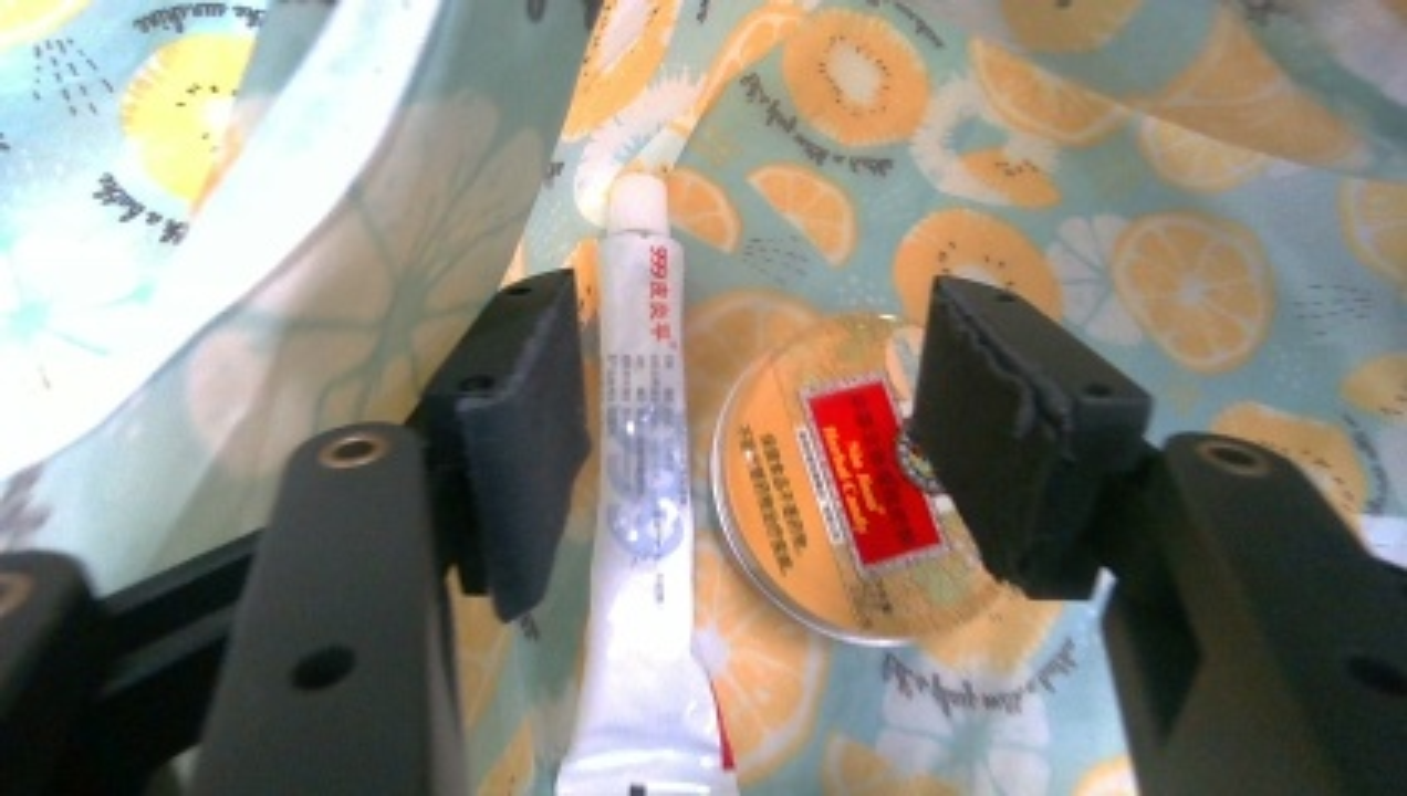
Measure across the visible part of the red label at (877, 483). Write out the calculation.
Physical size ≈ 3.7 cm
Opposite edges: (845, 387), (903, 560)
Apparent size = sqrt((903 - 845)^2 + (560 - 387)^2) = 182 px
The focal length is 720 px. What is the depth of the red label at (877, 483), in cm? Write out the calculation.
Distance from the camera = focal length * physical size / apparent size = 720 * 3.7 / 182 = 14.6 cm
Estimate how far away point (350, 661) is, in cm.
5.3
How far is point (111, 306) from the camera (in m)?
0.155
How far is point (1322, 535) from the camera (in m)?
0.066
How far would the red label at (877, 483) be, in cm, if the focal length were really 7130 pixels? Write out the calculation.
Distance from the camera = focal length * physical size / apparent size = 7130 * 3.7 / 182 = 145.0 cm
